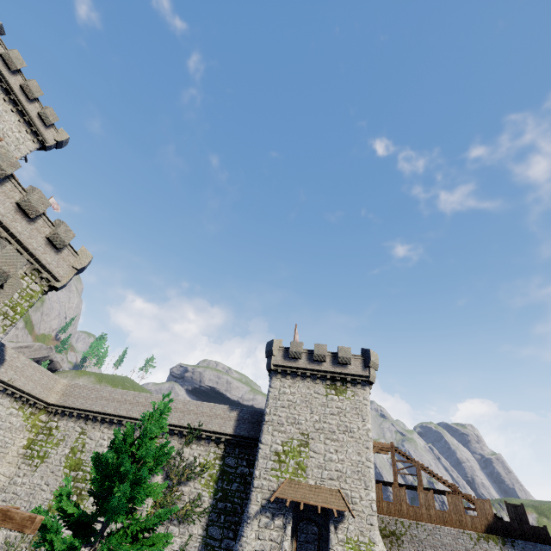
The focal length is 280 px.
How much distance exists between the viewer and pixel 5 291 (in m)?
17.1

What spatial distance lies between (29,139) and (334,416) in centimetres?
4274

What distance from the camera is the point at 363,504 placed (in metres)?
21.2

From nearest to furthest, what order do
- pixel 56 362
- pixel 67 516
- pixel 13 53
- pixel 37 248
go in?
pixel 67 516, pixel 37 248, pixel 13 53, pixel 56 362

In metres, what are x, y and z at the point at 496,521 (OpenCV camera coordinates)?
(16.46, 18.32, 20.53)

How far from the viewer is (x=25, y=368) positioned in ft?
92.3

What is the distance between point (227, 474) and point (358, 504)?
38.6 feet

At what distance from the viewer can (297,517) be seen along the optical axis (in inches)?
851

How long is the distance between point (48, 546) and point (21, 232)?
19.7 meters

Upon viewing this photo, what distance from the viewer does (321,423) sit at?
2528cm

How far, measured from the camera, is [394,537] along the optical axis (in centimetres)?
2130

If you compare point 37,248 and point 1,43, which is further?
point 1,43

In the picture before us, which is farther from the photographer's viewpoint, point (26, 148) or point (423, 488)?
point (26, 148)

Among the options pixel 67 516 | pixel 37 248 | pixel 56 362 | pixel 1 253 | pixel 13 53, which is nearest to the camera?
pixel 67 516

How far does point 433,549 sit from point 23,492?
35.8m

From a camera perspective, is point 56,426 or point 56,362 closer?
point 56,426

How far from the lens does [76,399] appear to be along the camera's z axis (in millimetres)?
31047

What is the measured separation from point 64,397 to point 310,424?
27910 millimetres

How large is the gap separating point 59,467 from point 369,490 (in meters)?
29.3

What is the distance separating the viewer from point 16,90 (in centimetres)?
2791

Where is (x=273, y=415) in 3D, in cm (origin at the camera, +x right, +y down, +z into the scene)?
(-20, 1323, 2605)

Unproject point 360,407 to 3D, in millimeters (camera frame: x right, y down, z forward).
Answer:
(7979, 12434, 25922)

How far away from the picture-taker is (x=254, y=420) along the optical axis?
28172mm
